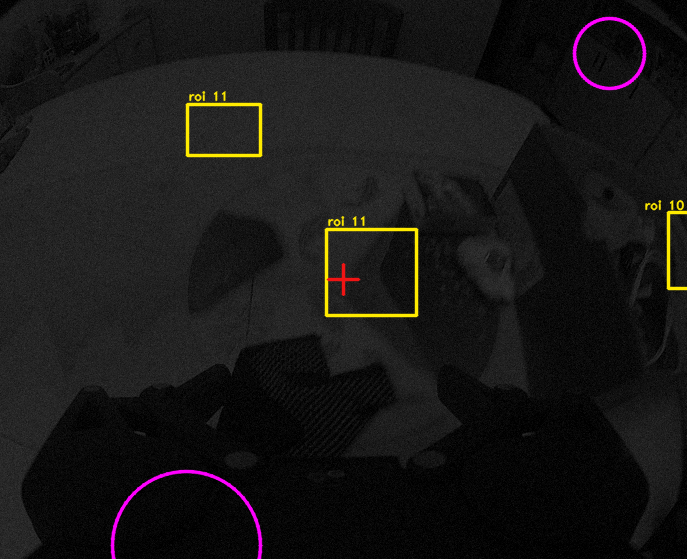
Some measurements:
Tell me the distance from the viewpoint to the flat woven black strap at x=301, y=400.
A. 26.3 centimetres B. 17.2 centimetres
B
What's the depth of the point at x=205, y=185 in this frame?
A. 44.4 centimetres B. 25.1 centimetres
B
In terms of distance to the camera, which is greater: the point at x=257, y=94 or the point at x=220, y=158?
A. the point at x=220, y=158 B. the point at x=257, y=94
B
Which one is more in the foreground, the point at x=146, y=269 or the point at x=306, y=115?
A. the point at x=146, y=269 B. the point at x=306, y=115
A
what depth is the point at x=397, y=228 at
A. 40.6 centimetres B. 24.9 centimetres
B
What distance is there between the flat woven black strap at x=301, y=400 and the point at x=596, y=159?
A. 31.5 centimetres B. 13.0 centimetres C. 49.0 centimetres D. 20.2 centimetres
A
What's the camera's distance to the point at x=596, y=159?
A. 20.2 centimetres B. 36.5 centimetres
A
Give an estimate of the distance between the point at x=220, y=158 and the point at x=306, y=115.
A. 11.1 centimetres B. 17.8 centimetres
A
